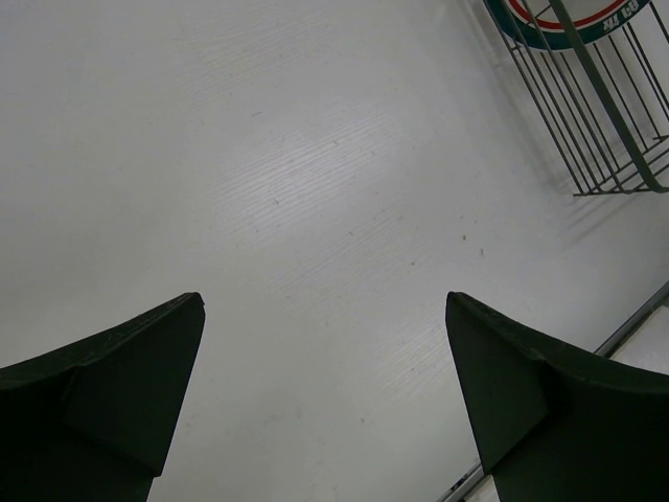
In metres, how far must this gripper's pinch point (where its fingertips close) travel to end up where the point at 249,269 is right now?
0.238

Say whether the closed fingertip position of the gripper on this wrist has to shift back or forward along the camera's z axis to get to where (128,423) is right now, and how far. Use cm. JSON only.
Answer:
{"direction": "back", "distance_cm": 5.1}

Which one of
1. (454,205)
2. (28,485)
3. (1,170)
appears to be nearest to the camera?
(28,485)

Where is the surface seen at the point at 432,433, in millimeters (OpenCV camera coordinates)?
(96, 179, 413)

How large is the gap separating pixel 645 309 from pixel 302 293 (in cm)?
44.8

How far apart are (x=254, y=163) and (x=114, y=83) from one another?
0.453 ft

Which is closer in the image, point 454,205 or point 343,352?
point 343,352

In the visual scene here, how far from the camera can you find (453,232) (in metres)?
0.444

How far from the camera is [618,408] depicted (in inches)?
2.30

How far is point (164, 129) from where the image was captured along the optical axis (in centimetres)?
36.6

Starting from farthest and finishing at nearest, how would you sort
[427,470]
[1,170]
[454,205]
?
[454,205], [427,470], [1,170]

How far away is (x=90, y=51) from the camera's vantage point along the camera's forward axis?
0.354 metres

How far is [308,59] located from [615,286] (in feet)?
1.493

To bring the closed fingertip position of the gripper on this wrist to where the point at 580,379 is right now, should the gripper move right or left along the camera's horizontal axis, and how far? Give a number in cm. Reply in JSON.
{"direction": "right", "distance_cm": 4.8}

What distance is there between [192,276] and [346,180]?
174mm

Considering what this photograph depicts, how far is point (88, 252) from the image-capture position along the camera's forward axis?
337mm

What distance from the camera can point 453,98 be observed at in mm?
463

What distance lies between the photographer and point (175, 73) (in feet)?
1.225

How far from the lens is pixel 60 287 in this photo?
32.9 centimetres

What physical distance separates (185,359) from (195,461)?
10.35 inches

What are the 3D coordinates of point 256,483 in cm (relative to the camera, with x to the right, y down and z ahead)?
(-7.1, 20.0, 35.8)

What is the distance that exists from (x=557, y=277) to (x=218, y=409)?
40.0 cm

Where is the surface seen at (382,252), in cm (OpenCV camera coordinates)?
(4.5, -0.4, 41.6)

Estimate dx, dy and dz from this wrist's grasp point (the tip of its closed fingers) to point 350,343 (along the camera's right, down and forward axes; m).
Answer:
(0.019, 0.068, 0.247)

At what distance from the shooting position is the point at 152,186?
1.172ft

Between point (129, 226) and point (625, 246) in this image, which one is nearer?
point (129, 226)
